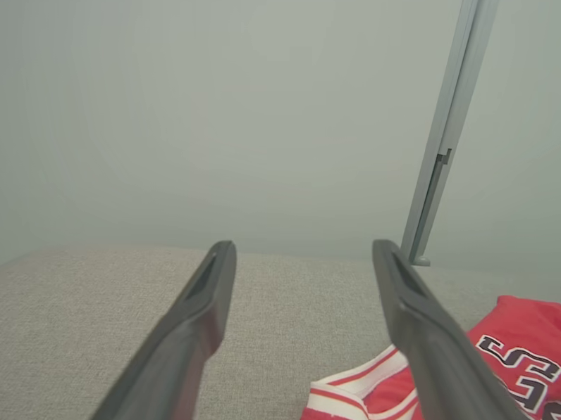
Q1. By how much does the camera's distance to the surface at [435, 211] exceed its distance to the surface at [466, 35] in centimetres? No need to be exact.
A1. 13 cm

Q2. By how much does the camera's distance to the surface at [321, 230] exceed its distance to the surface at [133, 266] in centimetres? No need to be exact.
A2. 34 cm

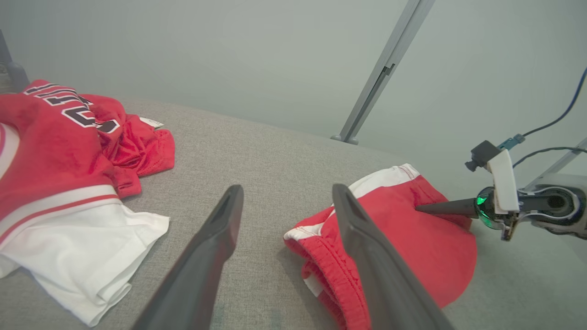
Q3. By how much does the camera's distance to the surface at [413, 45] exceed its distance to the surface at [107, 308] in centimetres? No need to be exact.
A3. 47 cm

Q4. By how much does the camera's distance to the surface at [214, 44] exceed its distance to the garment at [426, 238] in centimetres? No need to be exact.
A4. 29 cm

